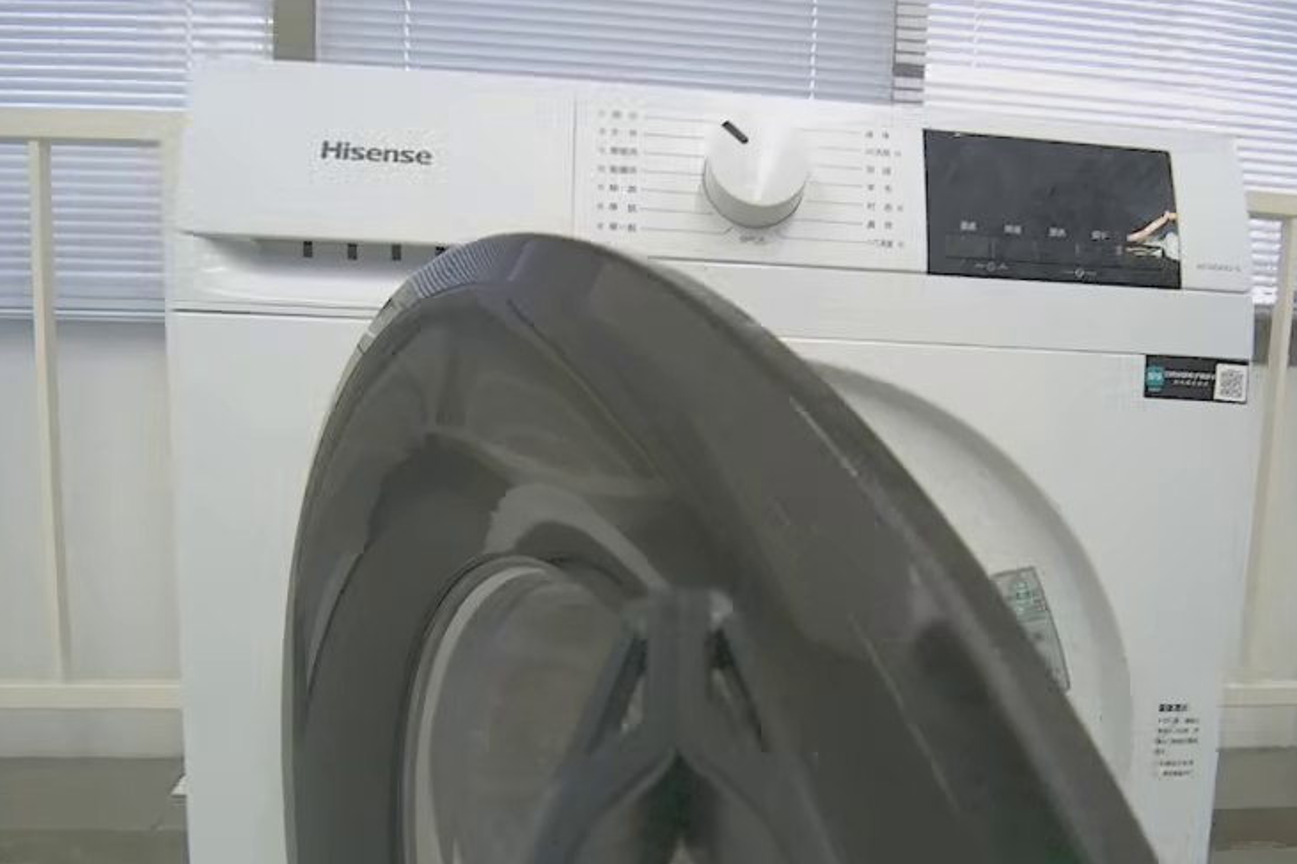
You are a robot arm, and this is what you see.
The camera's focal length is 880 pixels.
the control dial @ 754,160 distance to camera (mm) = 429
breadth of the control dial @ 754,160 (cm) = 5.0
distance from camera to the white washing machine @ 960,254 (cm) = 45.8
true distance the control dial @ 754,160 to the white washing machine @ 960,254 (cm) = 11.9
